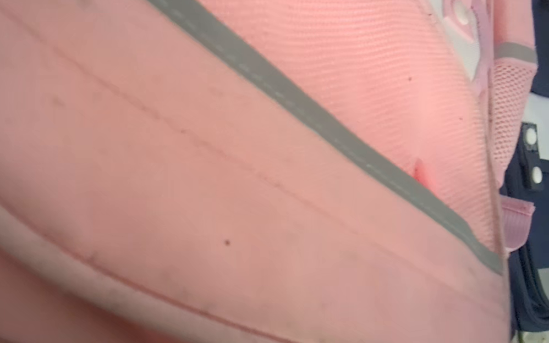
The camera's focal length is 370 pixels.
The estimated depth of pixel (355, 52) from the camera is 14.0 cm.
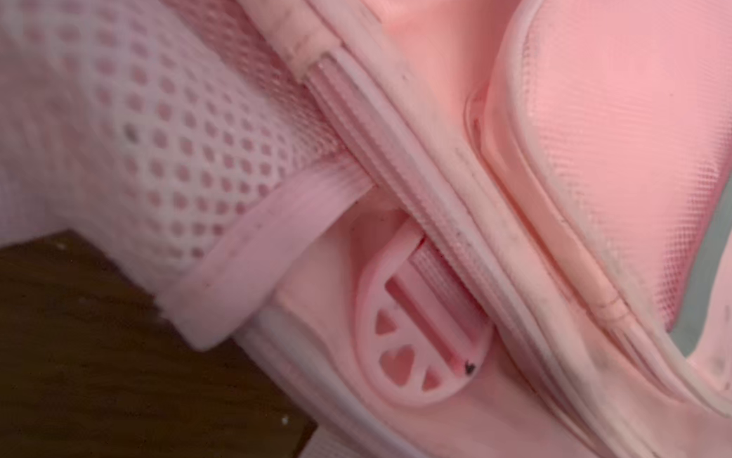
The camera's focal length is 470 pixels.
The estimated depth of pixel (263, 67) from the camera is 8.9 cm.
